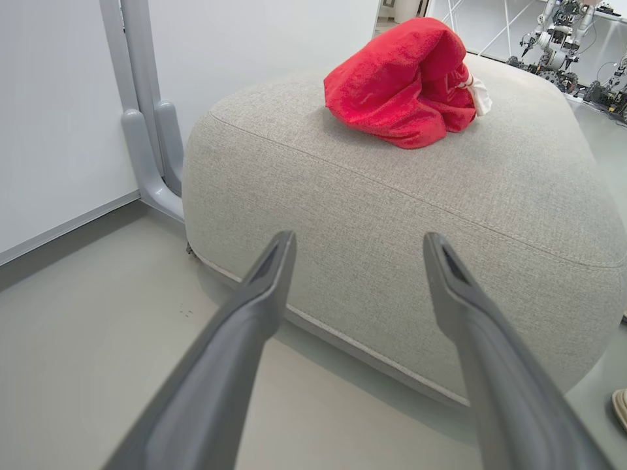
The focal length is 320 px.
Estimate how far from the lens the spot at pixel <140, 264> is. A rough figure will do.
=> 63 cm
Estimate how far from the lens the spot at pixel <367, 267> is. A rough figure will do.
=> 34 cm
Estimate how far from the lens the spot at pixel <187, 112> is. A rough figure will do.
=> 70 cm
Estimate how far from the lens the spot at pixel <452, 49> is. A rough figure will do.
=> 29 cm
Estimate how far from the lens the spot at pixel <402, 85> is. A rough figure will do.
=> 31 cm
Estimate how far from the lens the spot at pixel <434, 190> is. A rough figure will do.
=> 31 cm
